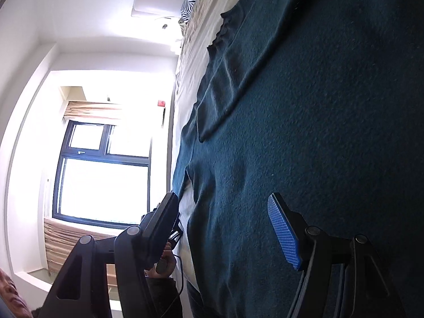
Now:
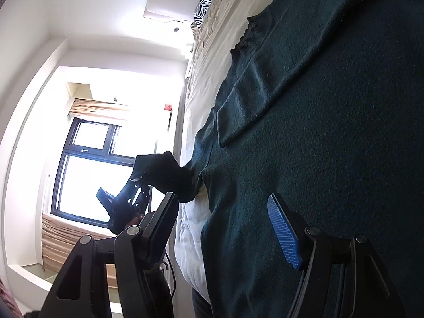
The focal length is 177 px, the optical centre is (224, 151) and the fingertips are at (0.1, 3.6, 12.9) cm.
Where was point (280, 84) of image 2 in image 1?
[244, 79]
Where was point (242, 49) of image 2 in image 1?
[218, 45]
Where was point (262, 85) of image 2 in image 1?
[231, 81]
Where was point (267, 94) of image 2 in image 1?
[234, 89]
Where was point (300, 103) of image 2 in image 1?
[261, 96]
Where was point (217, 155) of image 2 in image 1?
[198, 149]
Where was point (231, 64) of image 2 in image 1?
[209, 61]
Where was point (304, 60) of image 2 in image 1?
[263, 53]
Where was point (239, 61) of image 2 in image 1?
[215, 57]
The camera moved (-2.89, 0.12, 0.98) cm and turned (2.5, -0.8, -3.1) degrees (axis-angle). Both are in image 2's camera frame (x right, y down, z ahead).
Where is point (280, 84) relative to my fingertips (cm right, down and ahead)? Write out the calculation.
Match in image 1: (244, 79)
Lens distortion: too large to triangulate
Estimated depth: about 16.6 cm
Right of the camera: about 5.8 cm
Down from the camera: about -6.8 cm
Offset = (right, down, depth) - fingertips = (5.8, -6.8, 16.6) - (0.1, 3.6, 12.9) = (5.7, -10.4, 3.7) cm
Would closing now pinch that exact spot? no
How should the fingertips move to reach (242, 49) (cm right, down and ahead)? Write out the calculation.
Match in image 1: (218, 45)
Lens distortion: too large to triangulate
Estimated depth: about 27.0 cm
Right of the camera: about 3.3 cm
Down from the camera: about -17.7 cm
Offset = (right, down, depth) - fingertips = (3.3, -17.7, 27.0) - (0.1, 3.6, 12.9) = (3.2, -21.3, 14.1) cm
Would closing now pinch that exact spot? no
